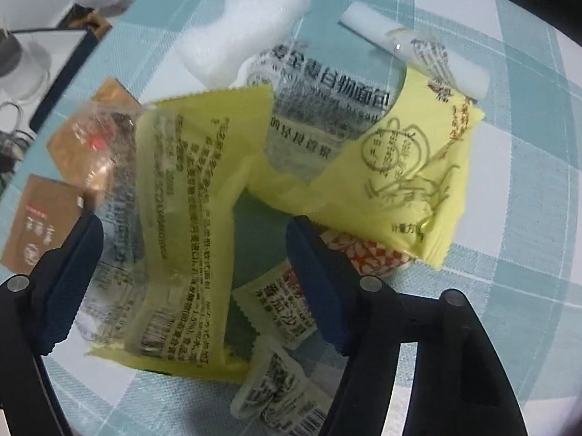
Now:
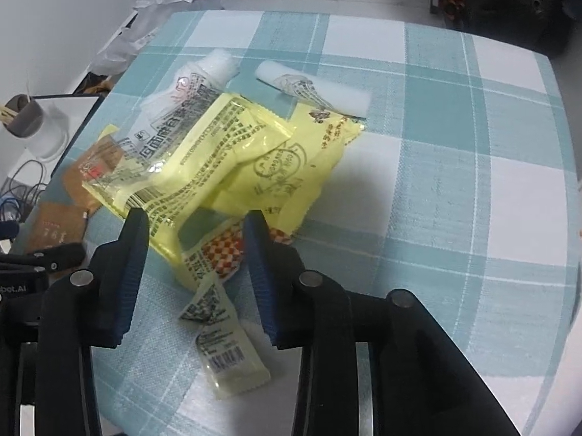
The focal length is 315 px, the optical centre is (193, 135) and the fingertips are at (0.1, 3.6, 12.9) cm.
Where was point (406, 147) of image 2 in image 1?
[515, 146]
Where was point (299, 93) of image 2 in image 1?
[422, 56]
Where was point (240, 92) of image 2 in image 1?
[317, 37]
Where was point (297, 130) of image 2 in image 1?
[412, 106]
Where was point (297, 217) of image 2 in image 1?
[446, 244]
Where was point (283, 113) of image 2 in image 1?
[385, 79]
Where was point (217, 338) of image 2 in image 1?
[287, 407]
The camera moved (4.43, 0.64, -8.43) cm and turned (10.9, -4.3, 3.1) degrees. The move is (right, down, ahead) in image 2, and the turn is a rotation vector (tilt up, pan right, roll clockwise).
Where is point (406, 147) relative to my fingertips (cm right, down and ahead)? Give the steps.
In image 1: (515, 146)
Lens distortion: too large to triangulate
Estimated depth ≈ 17.0 cm
Right of the camera ≈ 13.8 cm
Down from the camera ≈ 0.7 cm
From the fingertips = (right, down, depth) - fingertips = (13.8, 0.7, 17.0) - (0.1, 3.6, 12.9) = (13.7, -2.9, 4.1) cm
If I closed now, would that point be between the fingertips? no
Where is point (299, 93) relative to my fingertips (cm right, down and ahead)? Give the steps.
In image 1: (422, 56)
Lens distortion: too large to triangulate
Estimated depth ≈ 21.2 cm
Right of the camera ≈ 7.5 cm
Down from the camera ≈ -3.0 cm
From the fingertips = (right, down, depth) - fingertips = (7.5, -3.0, 21.2) - (0.1, 3.6, 12.9) = (7.4, -6.6, 8.3) cm
If I closed now, would that point be between the fingertips? no
